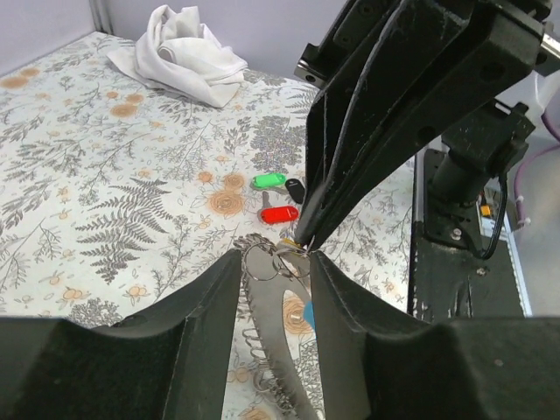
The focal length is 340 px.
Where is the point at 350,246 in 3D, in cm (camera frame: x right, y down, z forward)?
(8.1, 3.8, 40.3)

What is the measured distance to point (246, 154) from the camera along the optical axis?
0.500 meters

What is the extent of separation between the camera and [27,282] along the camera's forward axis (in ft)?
1.070

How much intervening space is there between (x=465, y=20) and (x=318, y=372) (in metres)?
0.281

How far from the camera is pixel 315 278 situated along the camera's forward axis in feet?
0.420

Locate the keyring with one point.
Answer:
(262, 262)

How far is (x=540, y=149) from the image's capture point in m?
0.599

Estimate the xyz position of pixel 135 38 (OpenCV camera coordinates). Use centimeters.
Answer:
(-34.3, -41.2, 78.7)

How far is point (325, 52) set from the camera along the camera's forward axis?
177mm

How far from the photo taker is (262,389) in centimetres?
28.5

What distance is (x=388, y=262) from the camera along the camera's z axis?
39.3cm

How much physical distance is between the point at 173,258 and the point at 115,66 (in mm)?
470

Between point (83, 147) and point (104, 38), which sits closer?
point (83, 147)

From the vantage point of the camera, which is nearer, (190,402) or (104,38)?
(190,402)

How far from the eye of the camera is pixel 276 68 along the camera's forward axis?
0.738m

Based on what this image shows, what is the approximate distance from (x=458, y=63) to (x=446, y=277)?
322 millimetres

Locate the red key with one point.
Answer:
(280, 214)

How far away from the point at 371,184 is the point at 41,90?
0.624m

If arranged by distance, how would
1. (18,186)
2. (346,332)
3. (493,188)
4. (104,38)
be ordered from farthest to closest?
(104,38) > (493,188) > (18,186) > (346,332)
